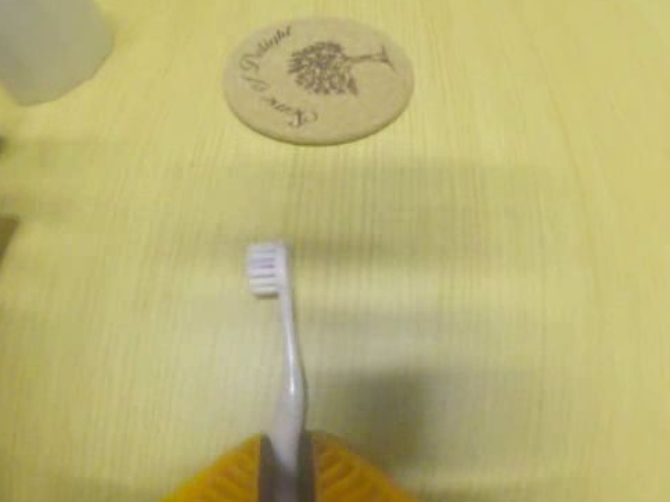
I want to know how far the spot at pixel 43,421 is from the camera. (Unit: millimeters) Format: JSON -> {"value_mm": 140}
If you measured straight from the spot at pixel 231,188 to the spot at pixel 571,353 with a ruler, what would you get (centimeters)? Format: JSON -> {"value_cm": 15.7}
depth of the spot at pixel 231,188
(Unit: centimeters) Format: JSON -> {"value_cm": 17.9}
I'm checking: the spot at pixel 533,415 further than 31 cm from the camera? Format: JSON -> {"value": false}
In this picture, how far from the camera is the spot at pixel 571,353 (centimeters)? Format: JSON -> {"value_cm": 15.5}
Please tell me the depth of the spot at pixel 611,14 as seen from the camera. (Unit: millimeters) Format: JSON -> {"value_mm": 234}
